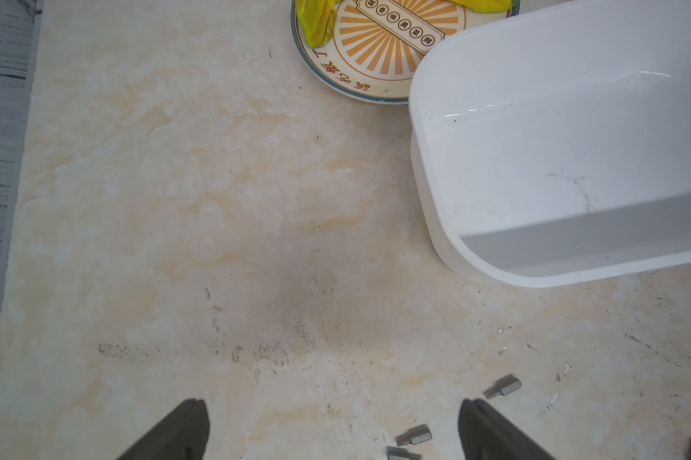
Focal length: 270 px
(1) Determine the axial distance between the fingertips and the plate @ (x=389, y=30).
[A] 14 centimetres
[B] 8 centimetres
[C] 25 centimetres
[D] 45 centimetres
Solution: [C]
(2) Should the TCP slide left or right to align with the plate?
[A] left
[B] right
Solution: [B]
